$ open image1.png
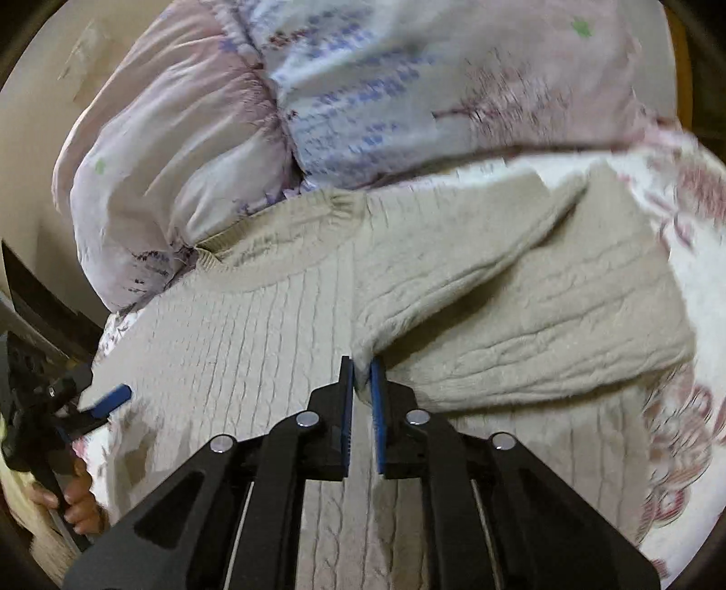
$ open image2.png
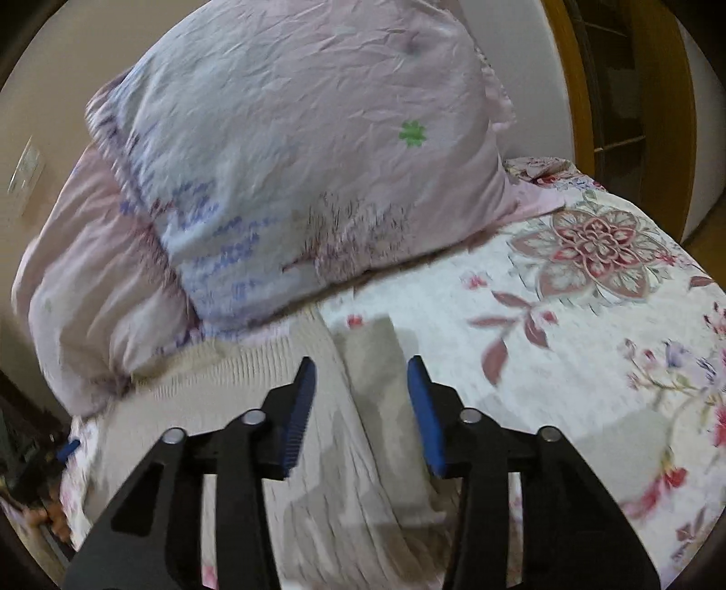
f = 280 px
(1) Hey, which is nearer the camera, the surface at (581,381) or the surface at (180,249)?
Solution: the surface at (581,381)
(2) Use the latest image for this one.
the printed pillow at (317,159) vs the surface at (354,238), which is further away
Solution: the surface at (354,238)
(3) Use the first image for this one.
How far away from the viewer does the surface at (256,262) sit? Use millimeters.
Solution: 249 mm
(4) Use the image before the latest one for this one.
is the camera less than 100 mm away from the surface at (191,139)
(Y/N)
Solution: N
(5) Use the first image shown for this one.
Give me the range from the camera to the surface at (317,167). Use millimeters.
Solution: 250 mm
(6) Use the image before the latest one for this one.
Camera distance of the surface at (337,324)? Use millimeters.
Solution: 168 mm
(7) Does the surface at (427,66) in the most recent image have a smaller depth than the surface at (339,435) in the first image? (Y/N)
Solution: N
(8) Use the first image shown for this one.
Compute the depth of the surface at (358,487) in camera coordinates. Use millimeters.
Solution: 111 mm
